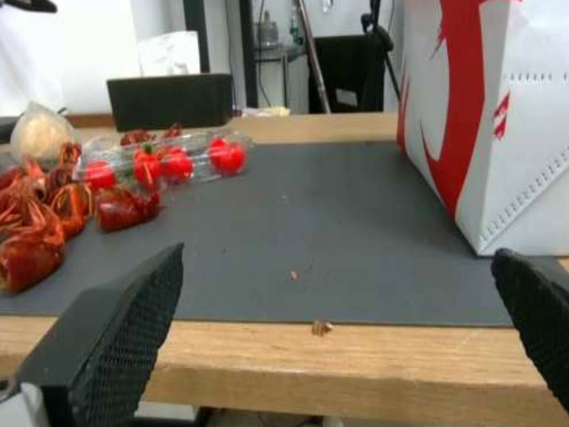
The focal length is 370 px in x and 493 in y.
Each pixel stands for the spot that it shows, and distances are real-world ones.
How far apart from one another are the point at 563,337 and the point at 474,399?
106mm

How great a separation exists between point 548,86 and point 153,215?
1.113 ft

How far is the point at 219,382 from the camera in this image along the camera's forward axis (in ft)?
0.68

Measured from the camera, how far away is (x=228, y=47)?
1.21 m

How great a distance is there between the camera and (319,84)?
2.40 metres

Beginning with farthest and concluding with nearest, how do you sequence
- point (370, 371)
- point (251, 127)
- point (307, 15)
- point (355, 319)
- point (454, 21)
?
1. point (307, 15)
2. point (251, 127)
3. point (454, 21)
4. point (355, 319)
5. point (370, 371)

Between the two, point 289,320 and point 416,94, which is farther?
point 416,94

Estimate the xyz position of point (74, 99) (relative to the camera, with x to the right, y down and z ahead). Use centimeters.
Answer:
(-48.4, -19.7, 89.7)

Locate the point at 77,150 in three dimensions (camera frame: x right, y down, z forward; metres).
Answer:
(-0.287, -0.065, 0.538)

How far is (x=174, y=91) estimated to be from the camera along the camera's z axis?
2.506 ft

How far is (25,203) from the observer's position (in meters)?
0.34

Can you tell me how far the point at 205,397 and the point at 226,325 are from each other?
0.04m

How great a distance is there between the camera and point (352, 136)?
615mm

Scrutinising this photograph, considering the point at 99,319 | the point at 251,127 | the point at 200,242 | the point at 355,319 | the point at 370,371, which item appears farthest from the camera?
the point at 251,127

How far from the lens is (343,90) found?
2460 mm

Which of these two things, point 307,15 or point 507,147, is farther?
point 307,15

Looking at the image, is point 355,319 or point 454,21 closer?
point 355,319

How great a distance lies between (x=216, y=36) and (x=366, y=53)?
4.730ft

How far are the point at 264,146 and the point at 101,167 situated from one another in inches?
9.76

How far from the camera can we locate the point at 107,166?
419 millimetres

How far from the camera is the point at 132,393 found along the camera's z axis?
0.287ft

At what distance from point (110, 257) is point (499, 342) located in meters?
0.29

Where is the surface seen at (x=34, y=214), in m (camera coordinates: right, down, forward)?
(-0.206, 0.001, 0.318)
